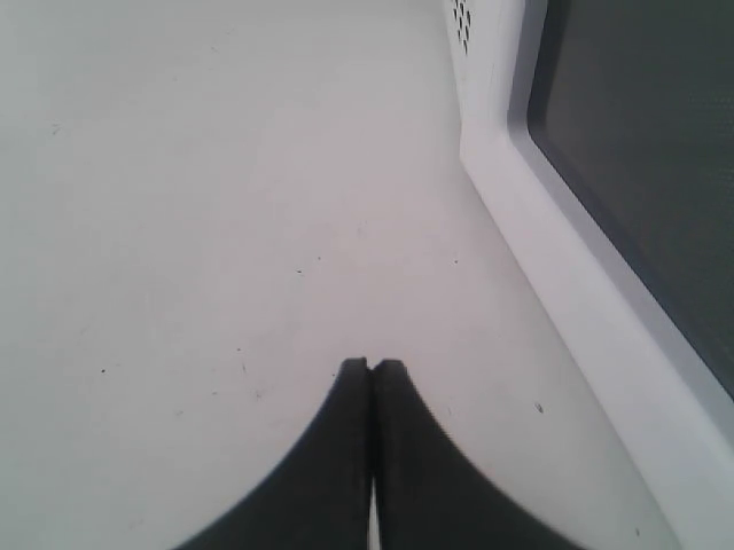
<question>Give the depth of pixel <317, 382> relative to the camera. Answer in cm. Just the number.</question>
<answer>27.1</answer>
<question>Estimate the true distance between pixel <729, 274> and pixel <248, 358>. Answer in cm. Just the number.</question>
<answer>20.7</answer>
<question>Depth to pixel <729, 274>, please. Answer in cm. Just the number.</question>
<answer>18.4</answer>
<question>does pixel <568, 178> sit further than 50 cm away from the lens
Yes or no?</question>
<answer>No</answer>
